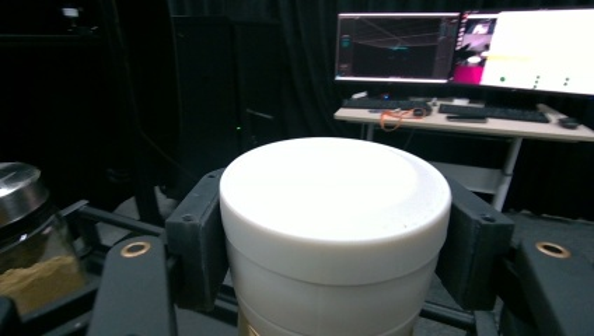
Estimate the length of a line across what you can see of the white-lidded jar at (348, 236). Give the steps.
Real size ≈ 5.1 cm
Edge pixels: (226, 236), (446, 236)
Size in the image = 446 - 226 = 220 px
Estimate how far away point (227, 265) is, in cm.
8.5
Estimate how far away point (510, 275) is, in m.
0.07
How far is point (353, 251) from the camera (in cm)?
6.0
